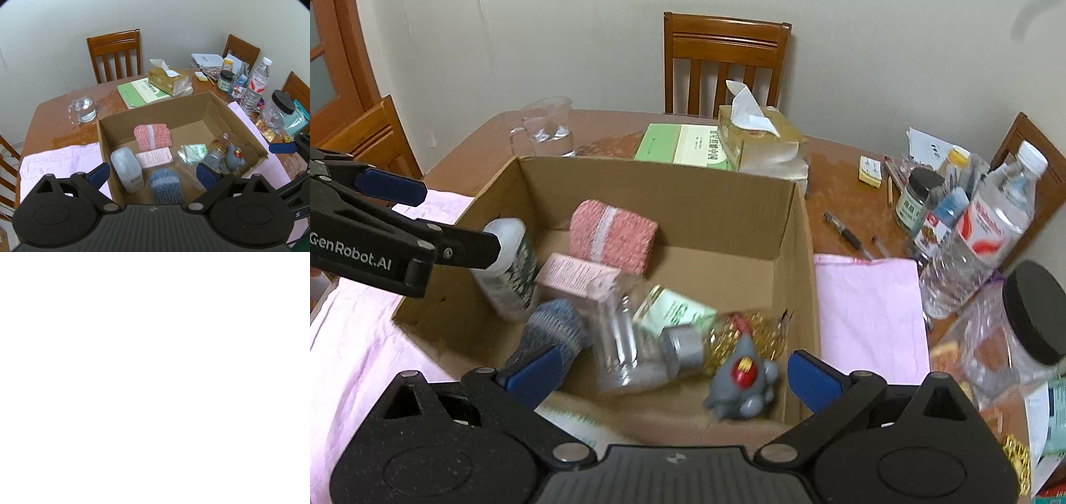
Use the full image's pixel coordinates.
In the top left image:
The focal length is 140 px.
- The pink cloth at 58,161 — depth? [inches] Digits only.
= 12.7
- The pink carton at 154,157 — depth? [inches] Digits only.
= 12.2
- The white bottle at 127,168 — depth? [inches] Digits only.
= 9.3
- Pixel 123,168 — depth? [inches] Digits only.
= 9.3
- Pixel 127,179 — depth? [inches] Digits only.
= 9.0
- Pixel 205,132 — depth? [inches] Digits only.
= 15.4
